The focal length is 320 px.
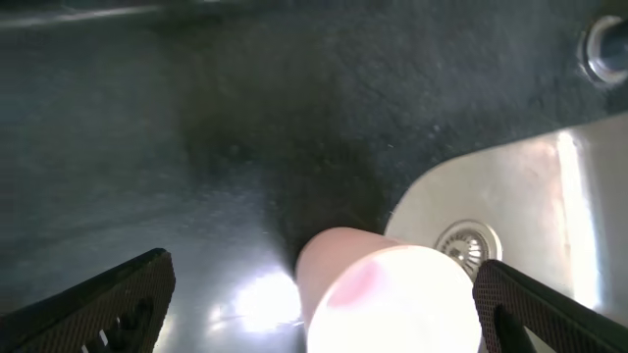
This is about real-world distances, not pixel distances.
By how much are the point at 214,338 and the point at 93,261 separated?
8.3 cm

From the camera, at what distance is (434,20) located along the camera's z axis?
0.230m

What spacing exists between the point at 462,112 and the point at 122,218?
24.2 cm

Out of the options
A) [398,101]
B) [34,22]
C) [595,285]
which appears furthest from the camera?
[595,285]

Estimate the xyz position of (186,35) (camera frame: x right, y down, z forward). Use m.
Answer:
(-0.071, -0.083, 0.186)

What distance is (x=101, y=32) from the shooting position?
0.175m

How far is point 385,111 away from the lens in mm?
222

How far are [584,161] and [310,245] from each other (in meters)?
0.256

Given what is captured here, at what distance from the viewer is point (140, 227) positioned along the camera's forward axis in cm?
18.3

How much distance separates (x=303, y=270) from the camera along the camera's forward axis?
0.590 feet

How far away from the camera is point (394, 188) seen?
0.739 feet

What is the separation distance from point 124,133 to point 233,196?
2.78 inches

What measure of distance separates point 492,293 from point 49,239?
0.208 metres

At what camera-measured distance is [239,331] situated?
0.198 meters

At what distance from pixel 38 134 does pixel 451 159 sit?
0.261m

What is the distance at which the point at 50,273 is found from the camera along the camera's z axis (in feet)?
0.562

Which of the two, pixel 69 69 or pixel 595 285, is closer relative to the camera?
pixel 69 69

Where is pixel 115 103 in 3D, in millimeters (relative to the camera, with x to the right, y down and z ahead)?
(-108, -42, 177)

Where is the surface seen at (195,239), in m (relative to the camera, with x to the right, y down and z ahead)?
(-0.067, 0.037, 0.191)

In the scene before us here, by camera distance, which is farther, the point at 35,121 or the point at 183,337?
the point at 183,337

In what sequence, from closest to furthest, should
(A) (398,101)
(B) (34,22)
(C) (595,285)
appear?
(B) (34,22)
(A) (398,101)
(C) (595,285)

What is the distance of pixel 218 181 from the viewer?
0.634ft

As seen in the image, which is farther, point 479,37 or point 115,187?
point 479,37
